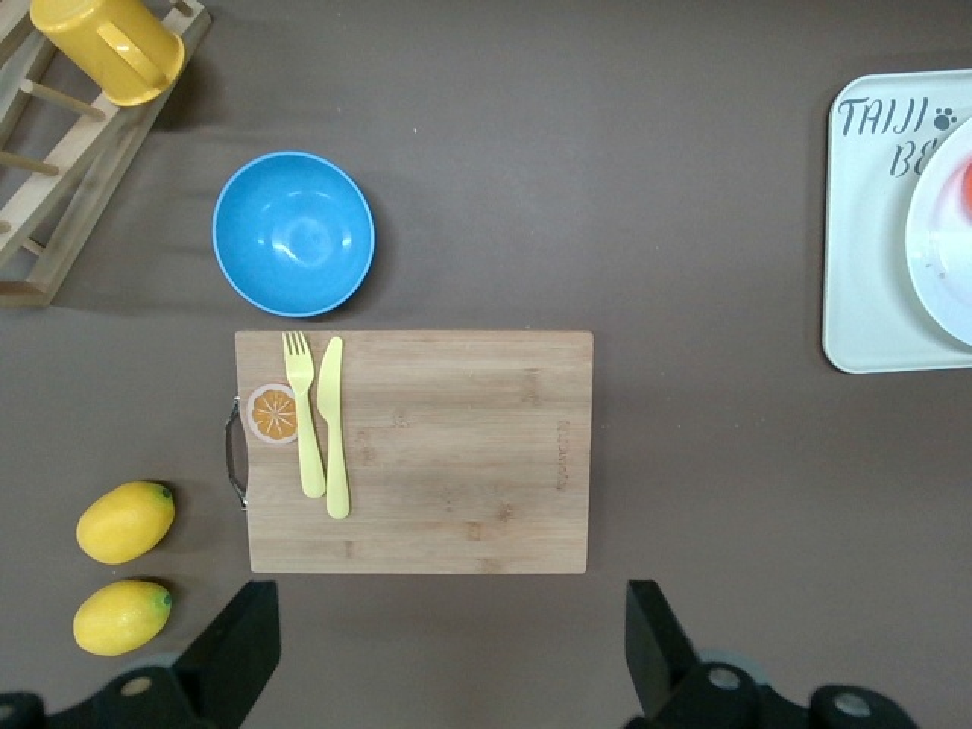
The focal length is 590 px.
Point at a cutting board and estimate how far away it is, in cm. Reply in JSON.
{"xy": [467, 424], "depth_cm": 55.1}
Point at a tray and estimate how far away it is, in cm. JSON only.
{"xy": [892, 120], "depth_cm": 52.4}
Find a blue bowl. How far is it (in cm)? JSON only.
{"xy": [292, 219], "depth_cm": 51.5}
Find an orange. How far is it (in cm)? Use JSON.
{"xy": [271, 409], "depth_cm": 54.3}
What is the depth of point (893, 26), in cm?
51.3
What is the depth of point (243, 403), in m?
0.544
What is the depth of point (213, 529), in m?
0.575
